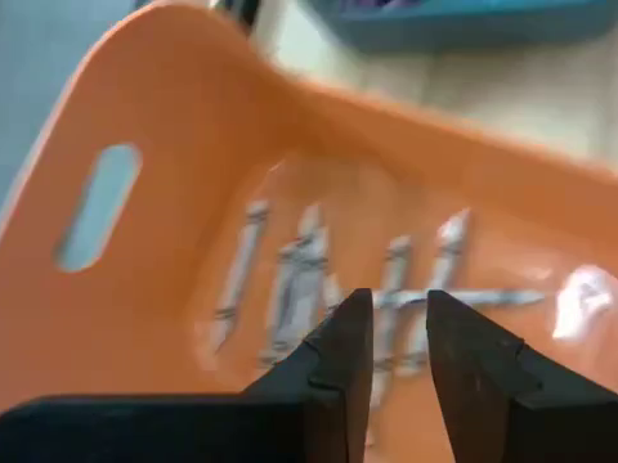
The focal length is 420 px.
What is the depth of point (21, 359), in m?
0.166
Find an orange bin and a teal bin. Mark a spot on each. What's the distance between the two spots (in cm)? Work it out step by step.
Orange bin: at (246, 135), depth ≈ 22.9 cm
Teal bin: at (429, 25), depth ≈ 22.2 cm
Offset in the image plane ≈ 11.5 cm
Depth offset = 22.9 - 22.2 = 0.7 cm
Distance = sqrt(offset in the image plane^2 + depth offset^2) = sqrt(11.5^2 + 0.7^2) = 11.5 cm
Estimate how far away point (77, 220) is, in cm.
18.2
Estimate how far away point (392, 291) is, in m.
0.231
